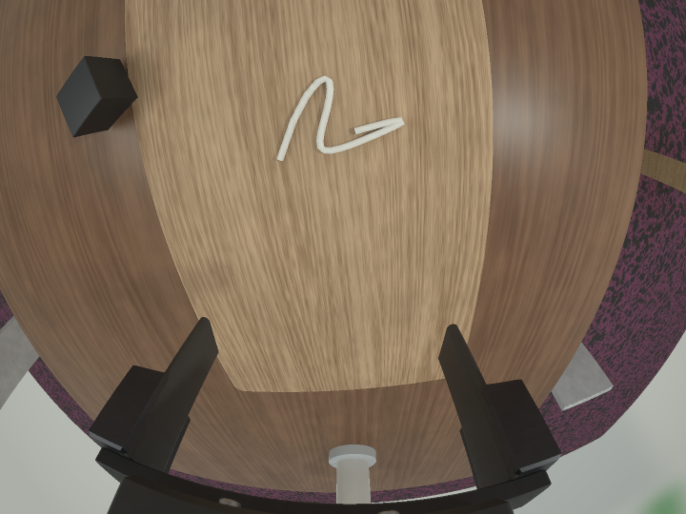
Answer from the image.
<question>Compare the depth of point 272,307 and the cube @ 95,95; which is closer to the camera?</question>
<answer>the cube @ 95,95</answer>
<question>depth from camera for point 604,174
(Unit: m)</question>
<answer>0.208 m</answer>
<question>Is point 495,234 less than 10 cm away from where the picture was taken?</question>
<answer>no</answer>
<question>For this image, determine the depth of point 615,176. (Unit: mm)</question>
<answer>208 mm</answer>
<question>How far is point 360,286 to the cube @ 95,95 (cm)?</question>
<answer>28.8 cm</answer>
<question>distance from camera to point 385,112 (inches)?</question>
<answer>7.7 in</answer>
